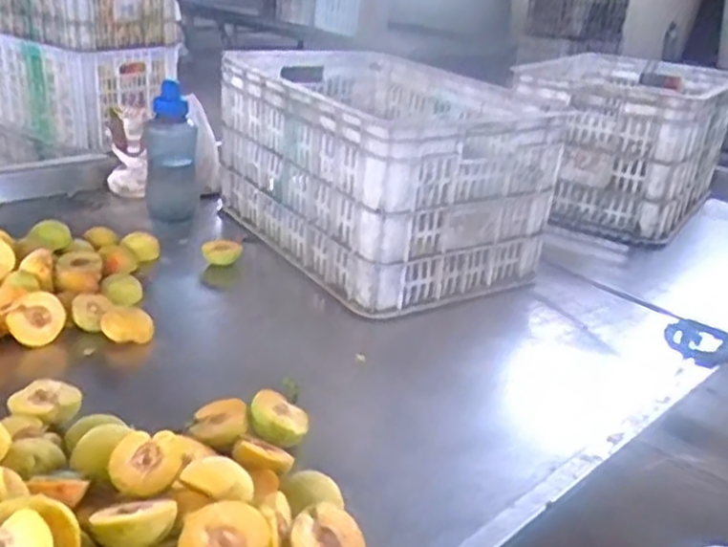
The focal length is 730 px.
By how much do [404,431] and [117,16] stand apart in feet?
5.116

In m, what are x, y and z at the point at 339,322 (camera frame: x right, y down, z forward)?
(-0.033, 0.066, 0.986)

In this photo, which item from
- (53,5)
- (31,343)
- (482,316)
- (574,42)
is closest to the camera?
(31,343)

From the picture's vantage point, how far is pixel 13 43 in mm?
1883

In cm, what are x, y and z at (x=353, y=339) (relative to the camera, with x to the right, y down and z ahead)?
(-1.3, 8.6, 96.0)

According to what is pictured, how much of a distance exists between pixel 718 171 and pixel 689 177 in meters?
0.131

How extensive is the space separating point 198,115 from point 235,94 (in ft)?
0.648

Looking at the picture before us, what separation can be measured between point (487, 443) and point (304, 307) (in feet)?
1.199

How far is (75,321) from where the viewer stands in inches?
34.09

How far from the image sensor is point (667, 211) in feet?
3.741

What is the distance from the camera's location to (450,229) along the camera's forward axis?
3.223 feet

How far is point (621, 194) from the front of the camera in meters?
1.155

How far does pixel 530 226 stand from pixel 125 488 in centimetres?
67.2

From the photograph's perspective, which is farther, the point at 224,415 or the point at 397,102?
the point at 397,102

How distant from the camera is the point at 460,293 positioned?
103.3cm

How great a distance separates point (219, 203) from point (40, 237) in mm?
320

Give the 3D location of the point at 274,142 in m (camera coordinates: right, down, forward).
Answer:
(-0.136, -0.198, 1.117)

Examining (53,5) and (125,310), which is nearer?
(125,310)

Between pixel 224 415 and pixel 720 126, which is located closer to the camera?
pixel 224 415

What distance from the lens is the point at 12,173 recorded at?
3.922ft

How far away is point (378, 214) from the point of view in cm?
91.6

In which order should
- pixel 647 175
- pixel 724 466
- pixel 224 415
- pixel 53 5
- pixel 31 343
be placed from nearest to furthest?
pixel 224 415 < pixel 31 343 < pixel 647 175 < pixel 724 466 < pixel 53 5

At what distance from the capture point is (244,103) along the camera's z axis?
1.165 metres
